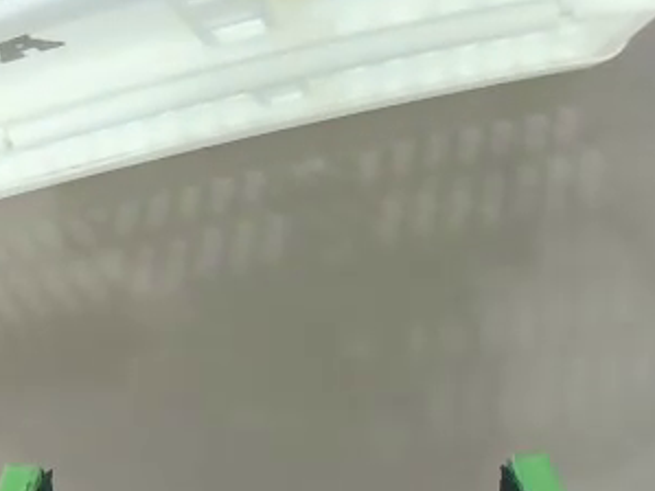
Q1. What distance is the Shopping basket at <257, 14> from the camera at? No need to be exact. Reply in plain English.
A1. The range from the camera to the Shopping basket at <257, 14> is 148 mm.

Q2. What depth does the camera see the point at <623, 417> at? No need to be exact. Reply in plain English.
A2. The estimated depth of the point at <623, 417> from the camera is 254 mm.

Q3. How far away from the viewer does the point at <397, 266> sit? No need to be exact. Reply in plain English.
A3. The point at <397, 266> sits 259 mm from the camera.

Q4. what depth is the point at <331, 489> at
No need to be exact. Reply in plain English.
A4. Looking through the camera, the point at <331, 489> is about 260 mm away.

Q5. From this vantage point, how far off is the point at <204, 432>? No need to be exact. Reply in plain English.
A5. The distance from the camera to the point at <204, 432> is 263 mm.

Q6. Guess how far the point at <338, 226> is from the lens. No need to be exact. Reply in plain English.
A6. From where the picture was taken, the point at <338, 226> is about 260 mm away.

